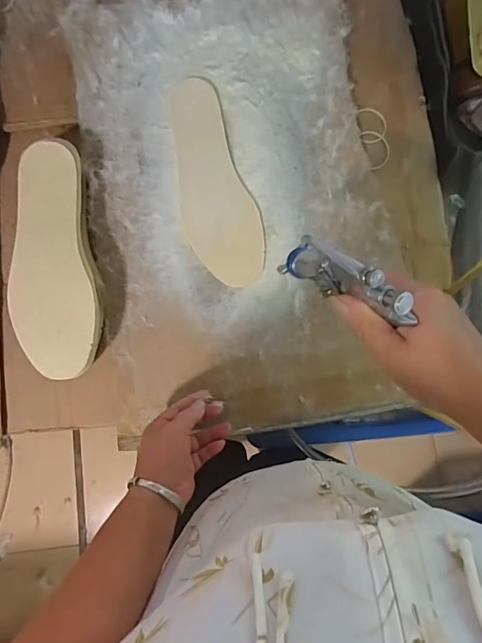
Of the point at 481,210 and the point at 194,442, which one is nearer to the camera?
the point at 194,442

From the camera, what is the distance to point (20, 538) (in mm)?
1197

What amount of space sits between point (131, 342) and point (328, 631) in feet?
1.310

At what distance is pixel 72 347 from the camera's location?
0.475m

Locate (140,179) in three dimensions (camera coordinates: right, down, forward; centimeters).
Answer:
(-12.7, -17.9, 55.3)

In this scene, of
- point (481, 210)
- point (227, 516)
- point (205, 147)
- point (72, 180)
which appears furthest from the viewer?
point (481, 210)

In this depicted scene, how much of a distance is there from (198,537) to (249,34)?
1.938ft

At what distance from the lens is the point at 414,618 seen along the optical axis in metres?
0.189

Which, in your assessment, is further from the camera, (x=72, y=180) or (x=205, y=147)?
(x=205, y=147)

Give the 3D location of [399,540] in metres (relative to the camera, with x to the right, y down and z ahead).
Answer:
(0.078, 0.108, 0.218)

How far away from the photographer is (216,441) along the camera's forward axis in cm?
49.3

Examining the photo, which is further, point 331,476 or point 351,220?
point 351,220

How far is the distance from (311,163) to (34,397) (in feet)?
1.487

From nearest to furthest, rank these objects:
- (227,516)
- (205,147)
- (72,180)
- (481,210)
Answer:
(227,516) → (72,180) → (205,147) → (481,210)

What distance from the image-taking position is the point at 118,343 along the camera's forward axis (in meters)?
0.532

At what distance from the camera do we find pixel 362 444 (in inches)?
47.25

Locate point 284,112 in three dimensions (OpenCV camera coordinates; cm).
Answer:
(5.7, -26.9, 56.7)

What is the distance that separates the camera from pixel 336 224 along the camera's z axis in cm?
55.1

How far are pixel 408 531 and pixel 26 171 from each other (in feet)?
1.656

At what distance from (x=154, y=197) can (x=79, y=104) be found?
153 millimetres

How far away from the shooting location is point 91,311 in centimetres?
48.0

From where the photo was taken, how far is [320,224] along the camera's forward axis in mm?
552

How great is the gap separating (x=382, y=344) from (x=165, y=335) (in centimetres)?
30.0
